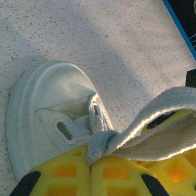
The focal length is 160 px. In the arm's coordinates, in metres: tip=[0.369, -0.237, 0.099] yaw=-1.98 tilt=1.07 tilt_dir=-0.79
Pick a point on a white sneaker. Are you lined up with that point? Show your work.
White sneaker: at (47, 106)
Going straight down, the gripper lands at: (90, 156)
Offset right in the image ≈ -0.018 m
Offset up in the image ≈ 0.041 m
Image right, in the arm's axes = (cos(yaw), sin(yaw)) = (cos(-1.98), sin(-1.98)) = (-0.398, -0.917)
Image up, in the arm's axes = (-sin(yaw), cos(yaw)) = (0.917, -0.398)
Move = offset right · image right + offset up · image up = -0.018 · (-0.398, -0.917) + 0.041 · (0.917, -0.398) = (0.045, 0.000) m
Target = tip + move = (0.369, -0.237) + (0.045, 0.000) = (0.414, -0.237) m
Distance to move = √(0.045² + 0.000²) = 0.045 m
Lined up (within 0.02 m)? 0.045 ≥ 0.02, so no
